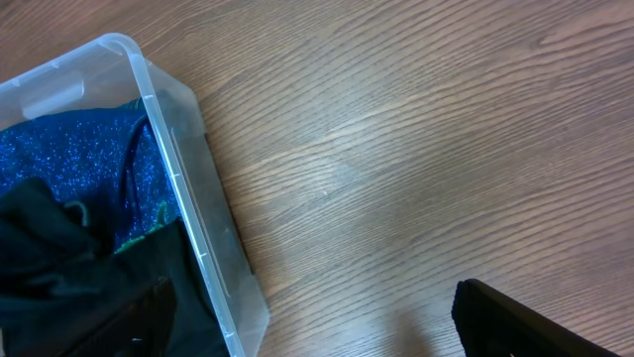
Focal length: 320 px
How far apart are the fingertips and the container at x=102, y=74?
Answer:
38.2 centimeters
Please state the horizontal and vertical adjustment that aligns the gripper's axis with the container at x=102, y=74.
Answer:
left: 23.9 centimeters, up: 2.8 centimeters
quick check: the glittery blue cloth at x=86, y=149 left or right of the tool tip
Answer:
left
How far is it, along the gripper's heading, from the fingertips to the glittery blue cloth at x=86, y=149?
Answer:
24.6 centimeters
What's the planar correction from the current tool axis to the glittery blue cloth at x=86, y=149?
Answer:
left: 24.3 centimeters, down: 4.2 centimeters
